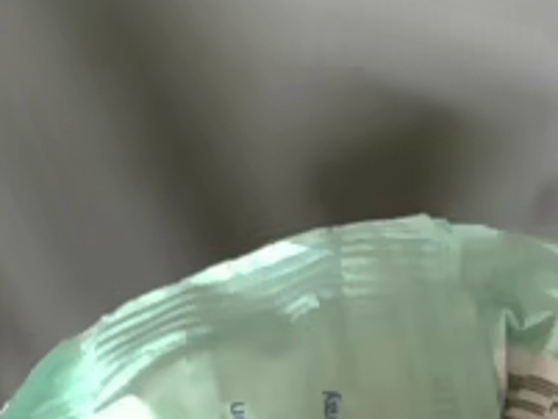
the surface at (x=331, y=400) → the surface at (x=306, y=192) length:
0.061 m.
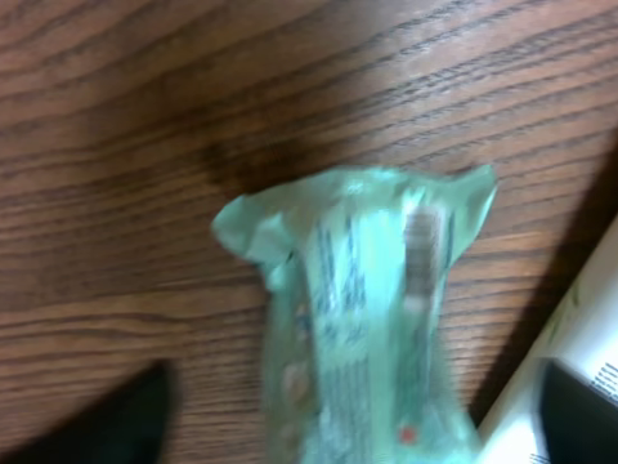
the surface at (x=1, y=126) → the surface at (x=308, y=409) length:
0.125 m.
